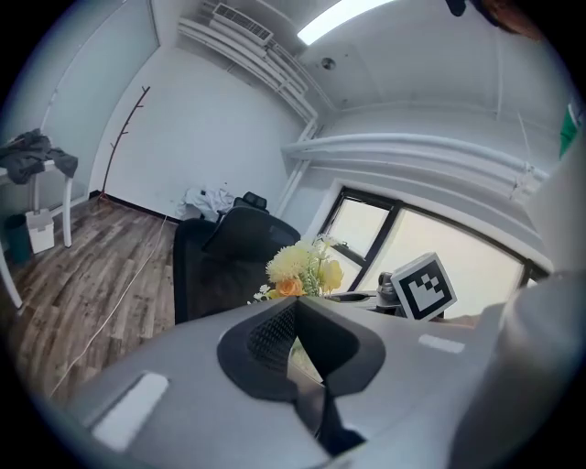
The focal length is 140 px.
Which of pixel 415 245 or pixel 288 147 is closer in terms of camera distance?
pixel 415 245

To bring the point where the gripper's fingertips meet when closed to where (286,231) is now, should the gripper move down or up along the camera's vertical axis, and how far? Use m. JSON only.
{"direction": "up", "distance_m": 0.046}

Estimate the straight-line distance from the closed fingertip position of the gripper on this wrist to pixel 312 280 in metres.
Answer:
0.079

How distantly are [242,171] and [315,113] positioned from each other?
1630 mm

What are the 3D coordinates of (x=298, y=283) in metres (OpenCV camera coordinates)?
(0.007, 0.070, 0.171)

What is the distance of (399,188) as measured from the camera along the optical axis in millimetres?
1268

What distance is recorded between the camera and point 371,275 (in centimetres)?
155.8

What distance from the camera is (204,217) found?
187.7 centimetres

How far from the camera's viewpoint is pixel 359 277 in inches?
61.86

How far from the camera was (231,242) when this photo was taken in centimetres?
39.0

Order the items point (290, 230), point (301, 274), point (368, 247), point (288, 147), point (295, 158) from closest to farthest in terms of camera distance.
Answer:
point (301, 274) → point (290, 230) → point (368, 247) → point (288, 147) → point (295, 158)

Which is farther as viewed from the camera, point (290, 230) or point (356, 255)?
point (356, 255)

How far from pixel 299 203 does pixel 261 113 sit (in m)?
1.745

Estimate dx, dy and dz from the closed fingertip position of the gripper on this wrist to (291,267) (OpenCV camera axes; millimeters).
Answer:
(-11, -3, 72)

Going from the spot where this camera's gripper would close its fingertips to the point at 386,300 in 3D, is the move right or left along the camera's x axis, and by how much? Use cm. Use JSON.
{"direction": "right", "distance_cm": 10.9}

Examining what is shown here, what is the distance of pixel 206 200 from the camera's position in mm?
1600

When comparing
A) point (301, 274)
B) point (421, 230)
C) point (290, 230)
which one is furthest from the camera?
point (421, 230)

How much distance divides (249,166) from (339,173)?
1.490 m

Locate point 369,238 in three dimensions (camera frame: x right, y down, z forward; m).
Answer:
(1.005, 0.124, 1.701)

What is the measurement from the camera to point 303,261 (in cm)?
18.9

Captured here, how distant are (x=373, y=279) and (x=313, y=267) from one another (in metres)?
1.739

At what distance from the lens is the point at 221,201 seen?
1702 millimetres

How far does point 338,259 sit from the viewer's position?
1.911m

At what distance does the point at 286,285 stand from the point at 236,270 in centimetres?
32.8

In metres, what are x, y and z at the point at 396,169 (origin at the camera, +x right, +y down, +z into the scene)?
(1.191, -0.694, 1.324)

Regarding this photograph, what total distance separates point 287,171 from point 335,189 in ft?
3.648

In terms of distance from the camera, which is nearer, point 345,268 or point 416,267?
point 416,267
